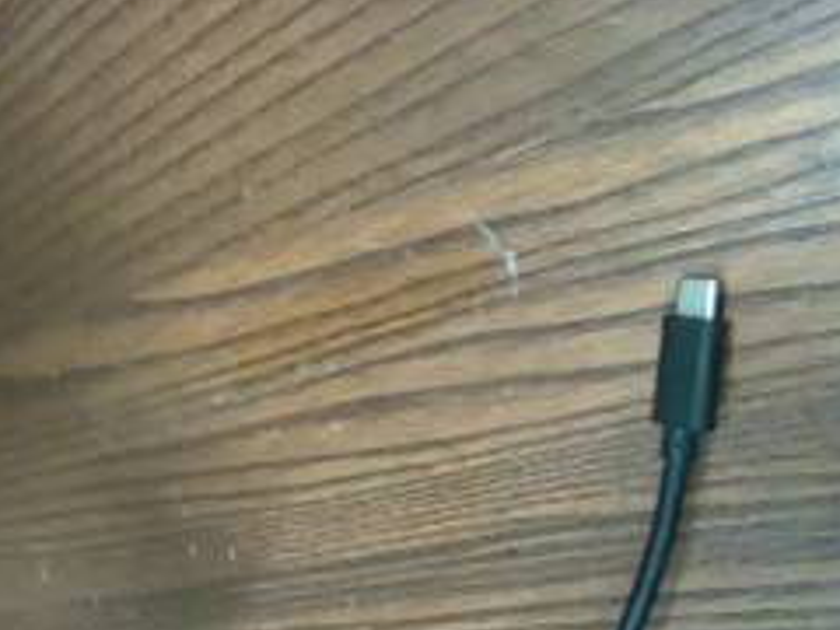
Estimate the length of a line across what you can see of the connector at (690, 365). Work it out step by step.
True span ≈ 2.7 cm
Opposite edges: (682, 431), (701, 278)
Span in pixels = √((701 − 682)² + (431 − 278)²) = 154 px
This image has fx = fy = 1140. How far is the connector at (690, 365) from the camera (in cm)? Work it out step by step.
Distance from the camera = focal length × true span / span in pixels = 1140 × 2.7 / 154 = 20.0 cm
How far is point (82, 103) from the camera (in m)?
0.275
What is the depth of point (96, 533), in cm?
30.0
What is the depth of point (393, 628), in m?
0.255
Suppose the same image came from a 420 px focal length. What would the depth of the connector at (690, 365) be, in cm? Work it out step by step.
Distance from the camera = focal length × true span / span in pixels = 420 × 2.7 / 154 = 7.4 cm
